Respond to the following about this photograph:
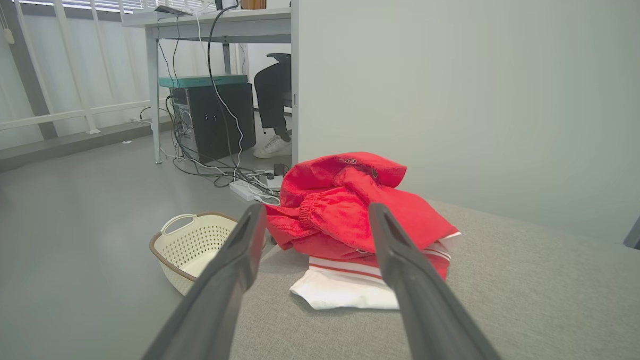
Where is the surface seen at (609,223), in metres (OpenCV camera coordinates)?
(0.743, 0.111, 0.615)

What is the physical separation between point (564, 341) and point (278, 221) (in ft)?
1.03

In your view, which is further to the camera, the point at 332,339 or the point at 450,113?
the point at 450,113

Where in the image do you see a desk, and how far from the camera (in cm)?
(211, 21), 96.3 cm

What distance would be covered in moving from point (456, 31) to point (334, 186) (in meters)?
0.56

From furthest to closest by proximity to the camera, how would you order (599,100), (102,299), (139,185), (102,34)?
1. (102,34)
2. (139,185)
3. (102,299)
4. (599,100)

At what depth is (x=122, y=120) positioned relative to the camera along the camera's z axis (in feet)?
6.27

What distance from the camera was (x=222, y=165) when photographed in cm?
149.7

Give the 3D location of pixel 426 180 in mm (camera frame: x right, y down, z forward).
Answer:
(327, 1, 793)

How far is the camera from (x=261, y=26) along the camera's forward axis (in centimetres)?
91.5

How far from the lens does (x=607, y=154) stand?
0.58 meters

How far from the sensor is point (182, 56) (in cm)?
193.0

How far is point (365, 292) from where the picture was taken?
0.894 feet

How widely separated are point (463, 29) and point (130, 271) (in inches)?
43.34

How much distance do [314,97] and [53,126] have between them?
1826 millimetres

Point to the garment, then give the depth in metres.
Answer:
(349, 212), 0.295 metres

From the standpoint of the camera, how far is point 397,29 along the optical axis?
0.70 meters

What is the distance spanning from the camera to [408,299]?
67 millimetres

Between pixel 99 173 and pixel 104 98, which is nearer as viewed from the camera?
pixel 99 173
